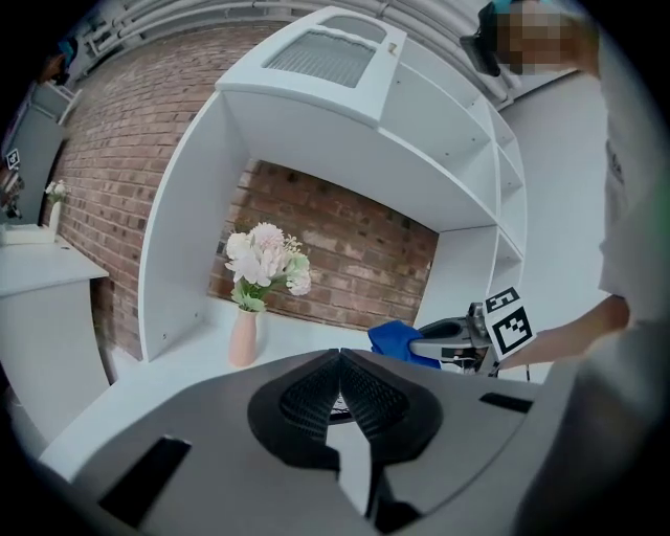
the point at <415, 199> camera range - 39.1cm
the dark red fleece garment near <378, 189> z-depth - Not found
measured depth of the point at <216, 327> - 36.9cm
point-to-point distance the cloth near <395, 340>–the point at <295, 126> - 44.6cm
